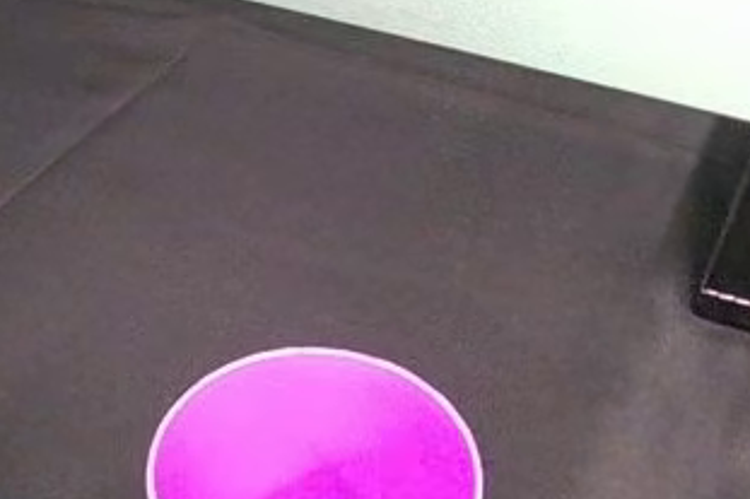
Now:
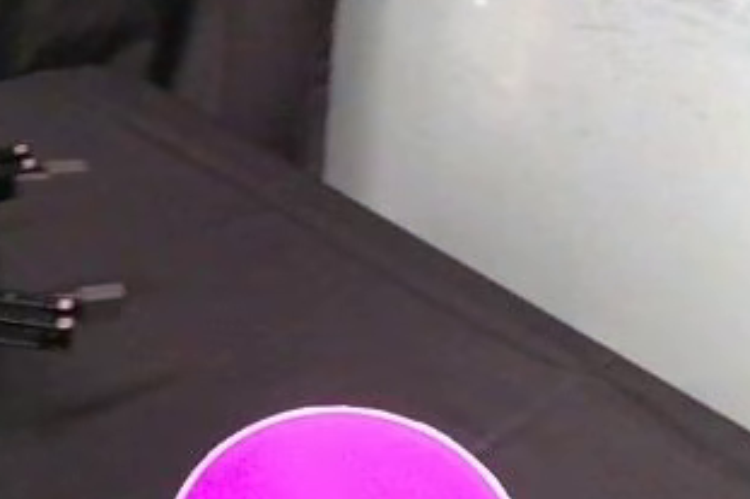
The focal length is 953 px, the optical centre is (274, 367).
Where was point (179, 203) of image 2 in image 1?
out of view
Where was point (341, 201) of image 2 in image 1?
out of view
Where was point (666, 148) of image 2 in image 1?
out of view
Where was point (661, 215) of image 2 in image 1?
out of view
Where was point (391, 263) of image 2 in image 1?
out of view
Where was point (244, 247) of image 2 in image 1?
out of view
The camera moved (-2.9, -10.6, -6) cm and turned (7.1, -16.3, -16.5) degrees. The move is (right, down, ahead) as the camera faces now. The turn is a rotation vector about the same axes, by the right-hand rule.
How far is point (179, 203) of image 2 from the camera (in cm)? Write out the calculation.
In image 1: out of view, so can't triangulate
Depth ≈ 70.5 cm
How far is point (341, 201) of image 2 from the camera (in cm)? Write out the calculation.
In image 1: out of view, so can't triangulate
Depth ≈ 71.6 cm
